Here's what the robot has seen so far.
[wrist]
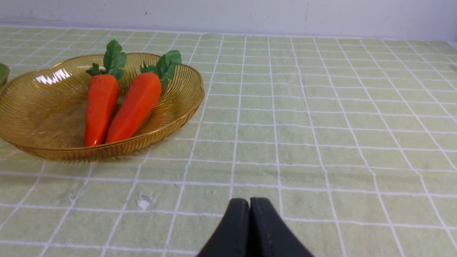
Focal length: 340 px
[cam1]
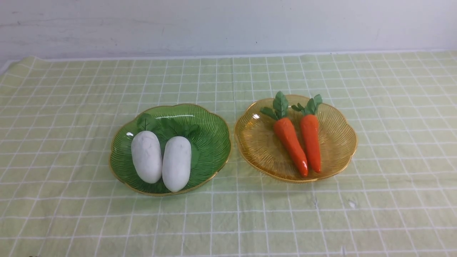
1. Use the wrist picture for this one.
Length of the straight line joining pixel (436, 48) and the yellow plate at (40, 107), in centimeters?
Roughly 73.0 cm
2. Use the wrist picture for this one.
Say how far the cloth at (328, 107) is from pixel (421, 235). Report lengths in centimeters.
Roughly 22.9 cm
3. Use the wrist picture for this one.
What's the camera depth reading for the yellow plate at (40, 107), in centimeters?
Roughly 45.6 cm
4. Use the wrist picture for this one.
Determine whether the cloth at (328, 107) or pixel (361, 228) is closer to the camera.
Pixel (361, 228)
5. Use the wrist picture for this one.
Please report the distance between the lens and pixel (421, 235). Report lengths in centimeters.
Roughly 29.3 cm
